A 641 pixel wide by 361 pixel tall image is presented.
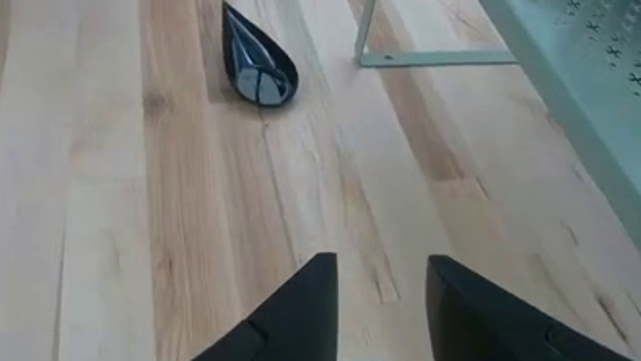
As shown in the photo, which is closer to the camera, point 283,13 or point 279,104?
point 279,104

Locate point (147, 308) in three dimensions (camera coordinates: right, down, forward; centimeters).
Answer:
(-8.8, 6.5, 27.0)

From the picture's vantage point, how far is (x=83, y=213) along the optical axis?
0.981 feet

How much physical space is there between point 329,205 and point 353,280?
0.171ft

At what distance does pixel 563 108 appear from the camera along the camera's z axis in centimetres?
18.7

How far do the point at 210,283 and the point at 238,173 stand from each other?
7.8 cm

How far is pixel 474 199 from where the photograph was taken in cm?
34.8

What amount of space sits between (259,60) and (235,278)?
167 mm

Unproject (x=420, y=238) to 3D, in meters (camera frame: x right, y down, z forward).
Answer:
(0.061, 0.035, 0.322)

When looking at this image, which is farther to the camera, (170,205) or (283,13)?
(283,13)

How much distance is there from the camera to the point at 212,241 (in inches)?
11.79

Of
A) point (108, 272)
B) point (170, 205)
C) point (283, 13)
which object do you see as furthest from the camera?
point (283, 13)

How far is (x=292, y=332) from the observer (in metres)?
0.071

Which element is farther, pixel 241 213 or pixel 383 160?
pixel 383 160

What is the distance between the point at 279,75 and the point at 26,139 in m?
0.166

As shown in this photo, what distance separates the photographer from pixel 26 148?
32.1 centimetres

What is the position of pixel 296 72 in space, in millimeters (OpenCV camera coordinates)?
(-17, -78, 384)

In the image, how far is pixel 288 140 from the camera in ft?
1.171

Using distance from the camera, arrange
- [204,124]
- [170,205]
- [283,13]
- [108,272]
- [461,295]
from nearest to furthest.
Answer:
[461,295] → [108,272] → [170,205] → [204,124] → [283,13]

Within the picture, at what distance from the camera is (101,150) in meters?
0.329

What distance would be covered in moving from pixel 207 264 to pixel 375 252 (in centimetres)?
9.6

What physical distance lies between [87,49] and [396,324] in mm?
288

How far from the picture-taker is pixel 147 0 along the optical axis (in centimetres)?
43.0
